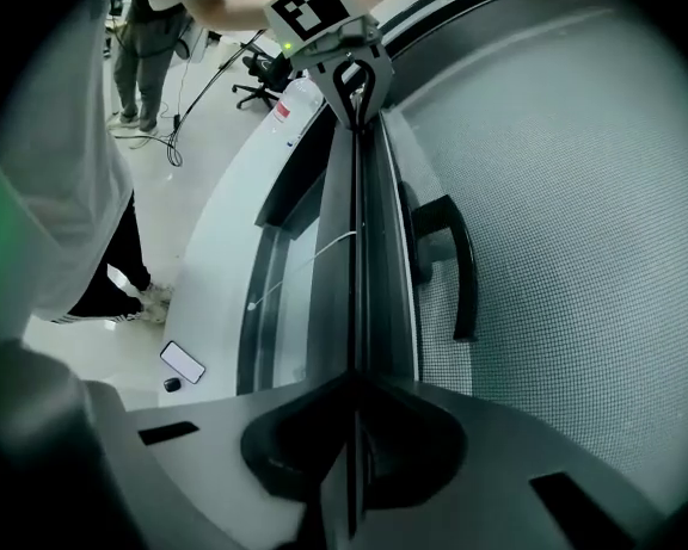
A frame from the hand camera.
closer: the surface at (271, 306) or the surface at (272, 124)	The surface at (271, 306)
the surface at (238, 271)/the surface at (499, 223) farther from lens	The surface at (238, 271)
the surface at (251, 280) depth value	73 cm
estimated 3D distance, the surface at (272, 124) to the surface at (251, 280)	103 cm
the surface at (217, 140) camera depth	74 cm
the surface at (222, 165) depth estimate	74 cm
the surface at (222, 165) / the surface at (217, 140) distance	18 cm
